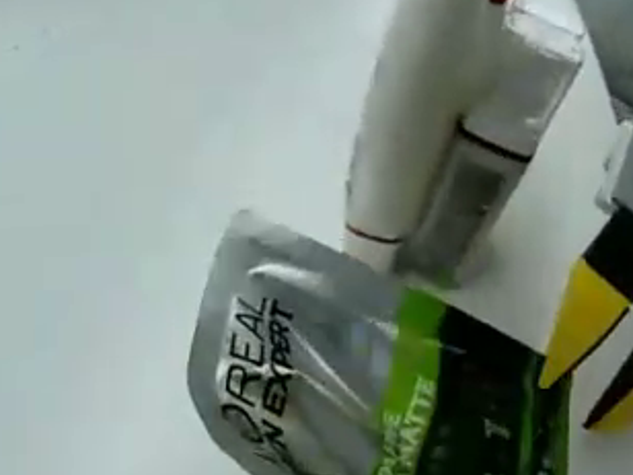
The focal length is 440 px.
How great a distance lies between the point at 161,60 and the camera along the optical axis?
0.319 m

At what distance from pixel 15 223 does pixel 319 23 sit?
305 mm

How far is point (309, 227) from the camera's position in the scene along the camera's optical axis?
0.690ft

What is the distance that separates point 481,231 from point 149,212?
6.21 inches

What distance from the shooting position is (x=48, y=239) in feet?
0.654

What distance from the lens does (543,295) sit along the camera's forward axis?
7.76 inches

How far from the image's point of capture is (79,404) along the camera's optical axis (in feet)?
0.484

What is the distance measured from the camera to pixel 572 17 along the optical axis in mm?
592

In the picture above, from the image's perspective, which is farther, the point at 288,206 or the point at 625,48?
the point at 625,48

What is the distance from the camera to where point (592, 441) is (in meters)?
0.148

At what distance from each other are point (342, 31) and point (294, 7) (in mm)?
78

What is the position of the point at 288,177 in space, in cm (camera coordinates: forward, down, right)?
(23.3, -3.2, -1.5)

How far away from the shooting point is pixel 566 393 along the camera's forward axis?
152 millimetres

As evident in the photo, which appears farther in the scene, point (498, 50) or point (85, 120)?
point (85, 120)

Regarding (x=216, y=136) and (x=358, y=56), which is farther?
(x=358, y=56)

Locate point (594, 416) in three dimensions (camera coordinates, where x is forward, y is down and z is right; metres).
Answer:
(0.123, 0.060, 0.099)

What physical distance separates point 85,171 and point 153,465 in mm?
173

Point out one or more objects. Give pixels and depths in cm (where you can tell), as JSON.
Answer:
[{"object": "clear-capped bottle", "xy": [494, 138]}, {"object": "white tube", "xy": [422, 56], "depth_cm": 10.9}]
